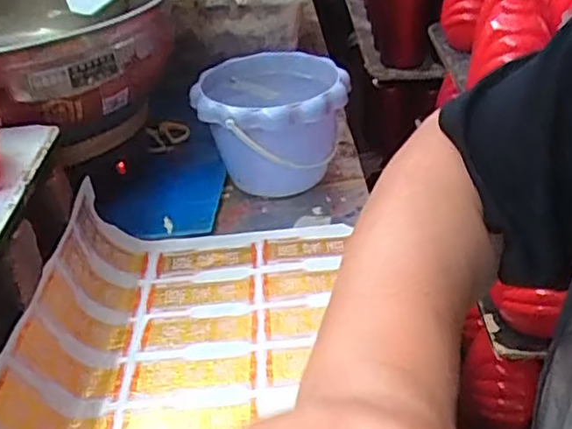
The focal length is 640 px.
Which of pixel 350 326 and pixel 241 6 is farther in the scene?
pixel 241 6

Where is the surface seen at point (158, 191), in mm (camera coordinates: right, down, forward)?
(-138, -25, 695)

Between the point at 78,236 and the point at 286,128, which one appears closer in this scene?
the point at 78,236

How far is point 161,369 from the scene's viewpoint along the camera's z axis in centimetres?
49.0

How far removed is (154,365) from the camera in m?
0.494

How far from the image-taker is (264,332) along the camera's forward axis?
51.4cm

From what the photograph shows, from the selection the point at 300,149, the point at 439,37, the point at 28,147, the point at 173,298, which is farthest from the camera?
the point at 439,37

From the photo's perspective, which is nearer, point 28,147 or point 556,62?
point 556,62

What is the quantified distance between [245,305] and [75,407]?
0.158m

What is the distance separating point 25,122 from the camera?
1.861ft

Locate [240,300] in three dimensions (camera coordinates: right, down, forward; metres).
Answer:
(-0.039, 0.075, 0.553)

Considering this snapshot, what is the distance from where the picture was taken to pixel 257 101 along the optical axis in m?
0.744

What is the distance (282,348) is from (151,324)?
0.384 ft

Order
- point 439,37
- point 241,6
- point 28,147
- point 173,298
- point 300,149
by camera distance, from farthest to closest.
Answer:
point 439,37, point 241,6, point 300,149, point 173,298, point 28,147

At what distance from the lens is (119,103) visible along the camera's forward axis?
24.25 inches

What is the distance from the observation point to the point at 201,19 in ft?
3.159

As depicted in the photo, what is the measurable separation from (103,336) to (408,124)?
0.998 m

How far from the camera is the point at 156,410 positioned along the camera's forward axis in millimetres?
456

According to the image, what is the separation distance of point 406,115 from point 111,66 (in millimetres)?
897

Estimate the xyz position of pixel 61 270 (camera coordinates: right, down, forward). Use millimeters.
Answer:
(-178, 45, 509)

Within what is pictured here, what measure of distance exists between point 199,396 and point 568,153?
11.85 inches

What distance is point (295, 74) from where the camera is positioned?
0.738m

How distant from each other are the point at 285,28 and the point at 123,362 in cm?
62.3
